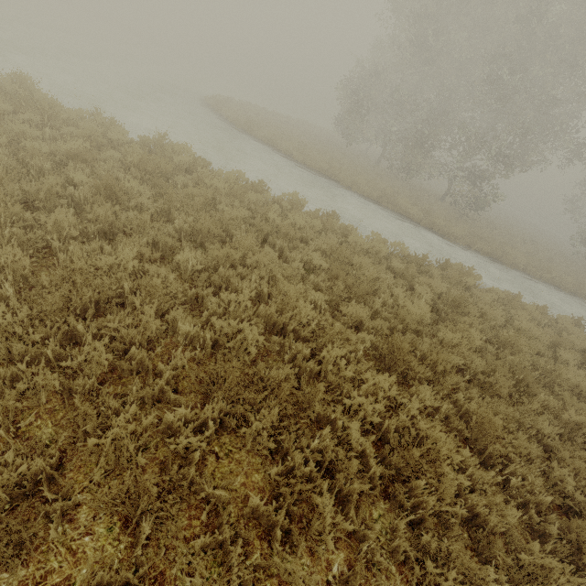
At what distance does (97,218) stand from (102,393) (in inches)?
135

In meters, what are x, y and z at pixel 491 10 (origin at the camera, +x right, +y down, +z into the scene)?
(11.72, -16.71, 17.33)

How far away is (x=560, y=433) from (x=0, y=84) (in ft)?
52.4

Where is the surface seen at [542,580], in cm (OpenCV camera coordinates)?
(251, 290, 295)

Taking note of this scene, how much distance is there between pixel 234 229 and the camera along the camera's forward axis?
6.61 meters

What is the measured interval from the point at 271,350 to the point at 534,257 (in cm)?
2076

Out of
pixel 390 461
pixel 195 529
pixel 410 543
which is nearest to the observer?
pixel 195 529

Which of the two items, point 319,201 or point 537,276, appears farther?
point 537,276

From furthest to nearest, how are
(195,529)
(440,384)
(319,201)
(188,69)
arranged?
(188,69) → (319,201) → (440,384) → (195,529)

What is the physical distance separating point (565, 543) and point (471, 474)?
3.50 feet

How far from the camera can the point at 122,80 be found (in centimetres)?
1819

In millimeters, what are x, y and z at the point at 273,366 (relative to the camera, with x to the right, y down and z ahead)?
(-272, 1019, 4051)

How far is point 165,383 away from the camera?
3375 millimetres

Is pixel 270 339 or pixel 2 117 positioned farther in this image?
pixel 2 117

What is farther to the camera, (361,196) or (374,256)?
(361,196)

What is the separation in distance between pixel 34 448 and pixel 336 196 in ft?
47.4

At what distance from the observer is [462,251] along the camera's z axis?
50.2 feet

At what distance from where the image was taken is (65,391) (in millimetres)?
2906

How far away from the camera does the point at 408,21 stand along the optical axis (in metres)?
18.6

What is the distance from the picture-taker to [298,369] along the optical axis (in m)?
4.00

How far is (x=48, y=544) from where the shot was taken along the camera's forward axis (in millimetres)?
2146

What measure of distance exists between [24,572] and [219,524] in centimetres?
132

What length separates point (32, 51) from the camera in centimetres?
1567
